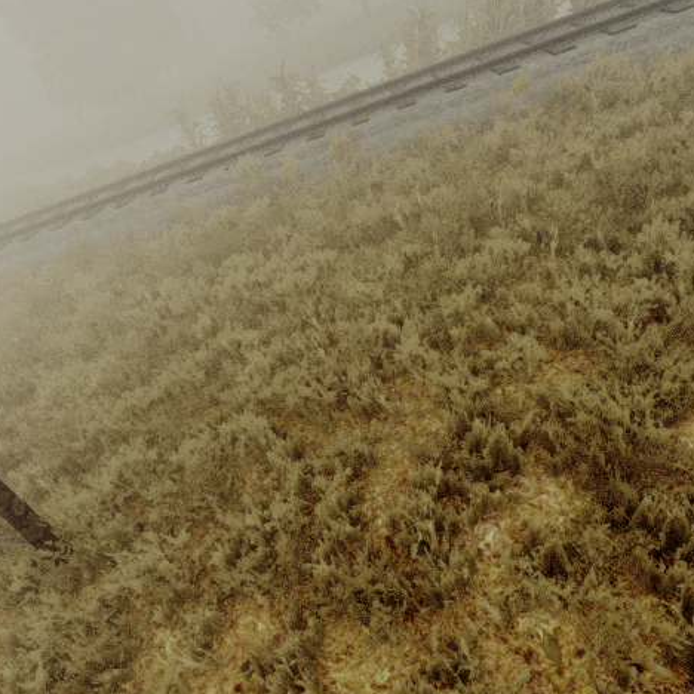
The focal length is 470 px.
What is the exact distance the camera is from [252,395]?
4430 mm

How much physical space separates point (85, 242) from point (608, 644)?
35.0 feet

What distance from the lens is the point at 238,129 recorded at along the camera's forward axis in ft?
48.4

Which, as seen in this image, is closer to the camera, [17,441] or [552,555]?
[552,555]

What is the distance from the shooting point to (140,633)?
3.27 metres

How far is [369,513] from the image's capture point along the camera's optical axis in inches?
147

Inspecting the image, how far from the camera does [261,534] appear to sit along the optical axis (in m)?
3.49

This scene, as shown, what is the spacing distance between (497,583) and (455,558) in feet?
1.40

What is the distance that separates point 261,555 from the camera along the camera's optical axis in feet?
11.0

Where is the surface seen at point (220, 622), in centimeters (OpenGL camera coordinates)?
(-91, -194, -326)

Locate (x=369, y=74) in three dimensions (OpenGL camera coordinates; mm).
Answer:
(802, 10704, -18928)

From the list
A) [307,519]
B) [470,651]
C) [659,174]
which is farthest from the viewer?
[659,174]

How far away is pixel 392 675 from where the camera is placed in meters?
2.85

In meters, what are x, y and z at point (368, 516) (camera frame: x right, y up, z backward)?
(0.15, -1.32, -3.71)

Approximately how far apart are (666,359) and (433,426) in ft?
5.64

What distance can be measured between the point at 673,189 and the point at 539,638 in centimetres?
554

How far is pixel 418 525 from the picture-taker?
317cm

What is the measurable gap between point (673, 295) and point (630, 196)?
6.30 feet

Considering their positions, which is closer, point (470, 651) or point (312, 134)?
point (470, 651)

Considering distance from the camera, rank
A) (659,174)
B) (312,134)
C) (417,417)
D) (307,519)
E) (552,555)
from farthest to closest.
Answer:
(312,134) → (659,174) → (417,417) → (307,519) → (552,555)

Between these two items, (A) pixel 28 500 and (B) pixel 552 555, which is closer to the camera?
(B) pixel 552 555

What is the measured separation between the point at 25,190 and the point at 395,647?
25079 mm

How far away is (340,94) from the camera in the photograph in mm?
13483
